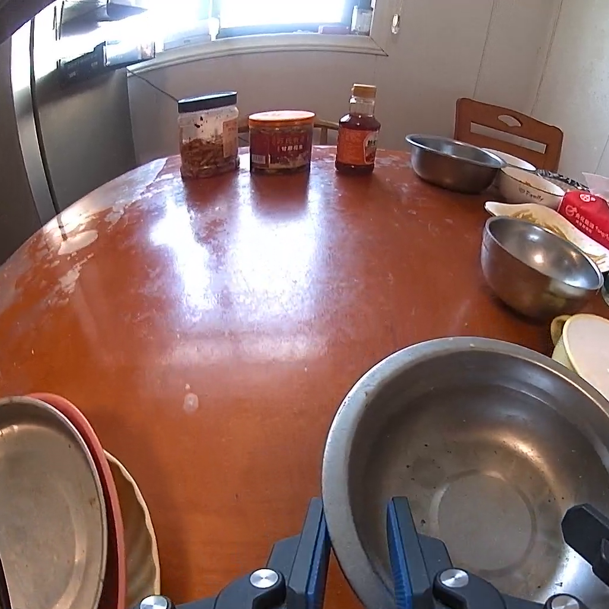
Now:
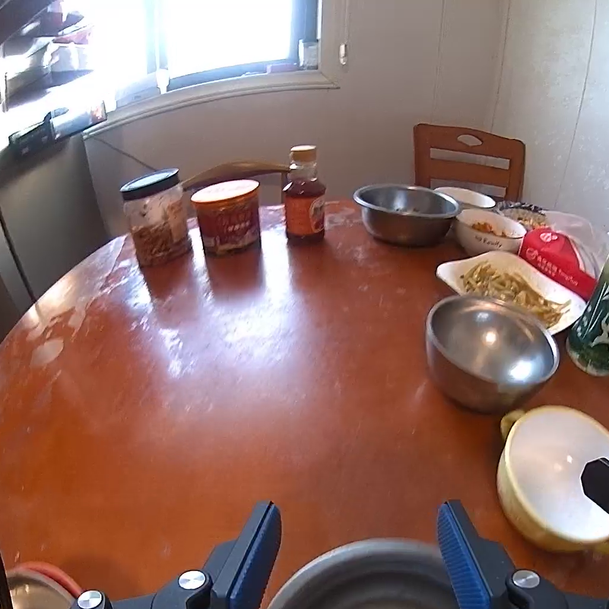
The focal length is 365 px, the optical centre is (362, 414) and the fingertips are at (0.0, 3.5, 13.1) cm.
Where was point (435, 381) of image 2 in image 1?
[487, 286]
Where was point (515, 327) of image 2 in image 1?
[562, 251]
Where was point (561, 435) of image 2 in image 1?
[608, 346]
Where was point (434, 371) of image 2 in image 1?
[487, 274]
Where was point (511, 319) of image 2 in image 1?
[559, 244]
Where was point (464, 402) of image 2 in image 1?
[514, 305]
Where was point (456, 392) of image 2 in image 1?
[508, 293]
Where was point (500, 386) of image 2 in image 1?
[552, 286]
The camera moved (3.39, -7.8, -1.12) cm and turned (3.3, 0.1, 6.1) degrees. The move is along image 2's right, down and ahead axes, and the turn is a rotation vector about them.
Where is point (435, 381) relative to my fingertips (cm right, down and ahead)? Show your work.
In image 1: (487, 286)
Lens distortion: too large to triangulate
Estimated depth: about 30.8 cm
Right of the camera = (x - centre x) * depth / focal length = (435 - 362) * 30.8 / 365 = 6.2 cm
Down from the camera = (y - centre y) * depth / focal length = (381 - 414) * 30.8 / 365 = -2.8 cm
Offset = (right, down, depth) - fingertips = (6.2, -2.8, 30.8) - (0.0, 3.5, 13.1) = (6.2, -6.3, 17.7) cm
Between the fingers? no
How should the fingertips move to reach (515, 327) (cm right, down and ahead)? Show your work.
In image 1: (562, 251)
Lens distortion: too large to triangulate
Estimated depth: about 31.2 cm
Right of the camera: about 14.3 cm
Down from the camera: about -8.0 cm
Offset = (right, down, depth) - fingertips = (14.3, -8.0, 31.2) - (0.0, 3.5, 13.1) = (14.3, -11.5, 18.1) cm
Between the fingers? no
